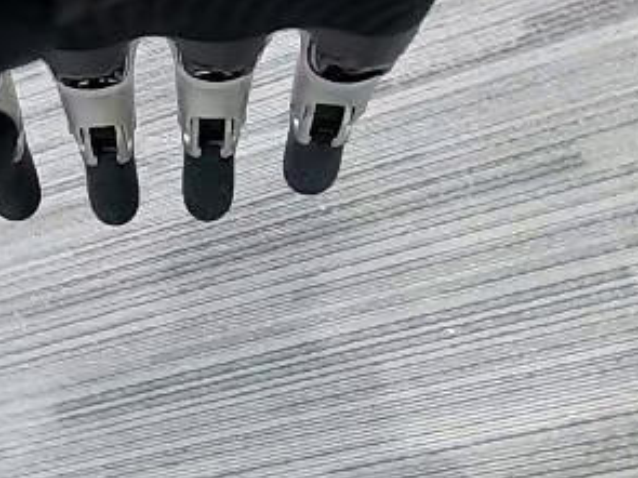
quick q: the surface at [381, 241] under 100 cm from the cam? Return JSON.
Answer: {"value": true}
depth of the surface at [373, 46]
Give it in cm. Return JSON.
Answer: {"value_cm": 11.8}
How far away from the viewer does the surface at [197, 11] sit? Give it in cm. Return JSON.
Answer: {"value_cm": 9.4}
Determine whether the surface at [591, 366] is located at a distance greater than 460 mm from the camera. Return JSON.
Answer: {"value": true}
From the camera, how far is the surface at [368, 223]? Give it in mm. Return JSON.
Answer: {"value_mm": 631}
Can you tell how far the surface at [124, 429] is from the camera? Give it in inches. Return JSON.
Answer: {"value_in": 24.1}
